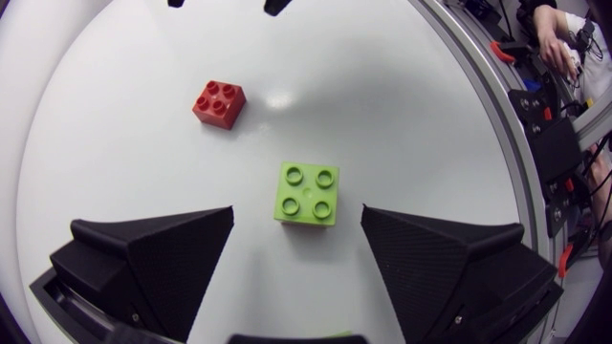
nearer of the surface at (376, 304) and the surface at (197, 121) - the surface at (376, 304)
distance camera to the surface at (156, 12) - 261mm
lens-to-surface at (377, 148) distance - 159mm
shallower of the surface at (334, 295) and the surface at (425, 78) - the surface at (334, 295)
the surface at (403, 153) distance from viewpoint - 157mm
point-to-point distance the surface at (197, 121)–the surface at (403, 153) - 172mm
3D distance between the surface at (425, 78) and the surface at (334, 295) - 212mm
